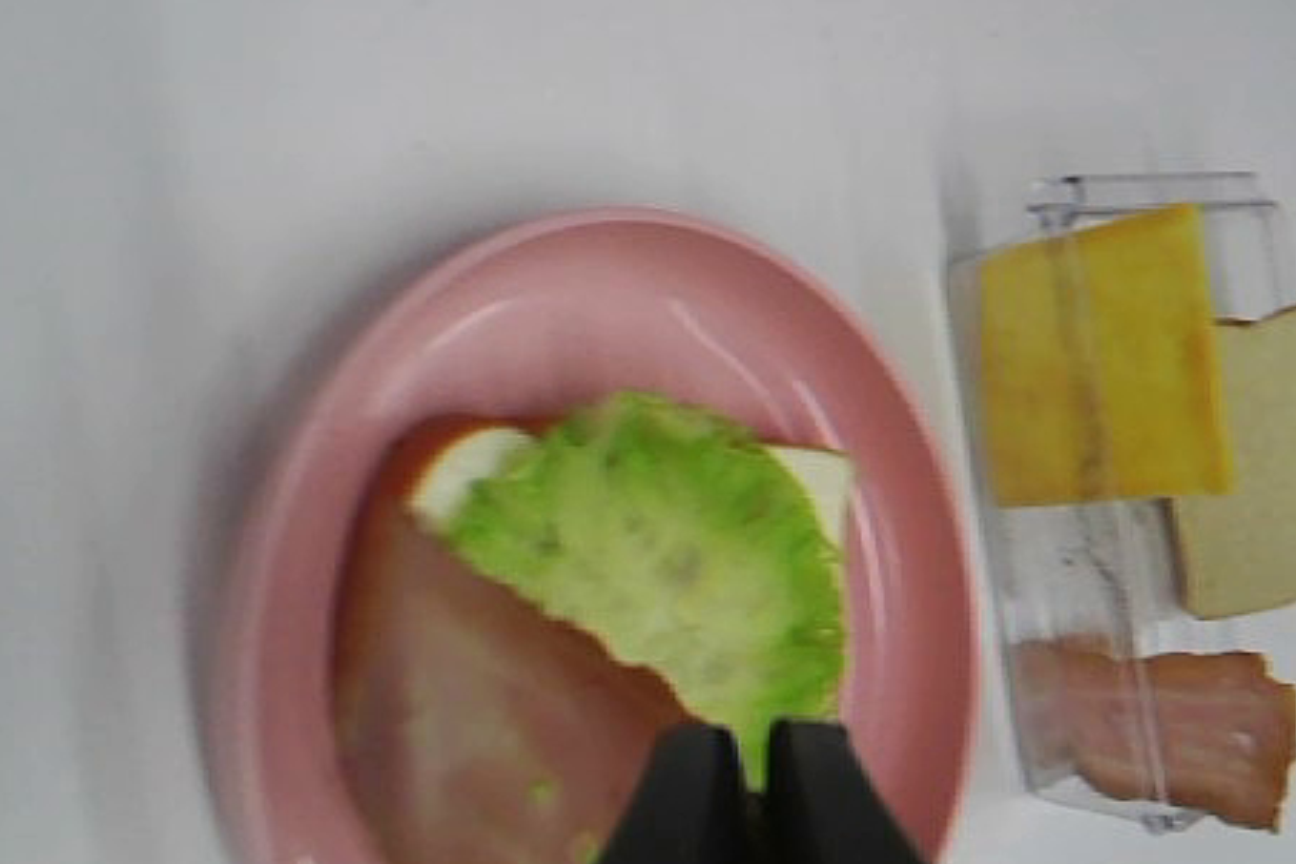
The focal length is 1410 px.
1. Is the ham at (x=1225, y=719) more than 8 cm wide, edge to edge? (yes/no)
No.
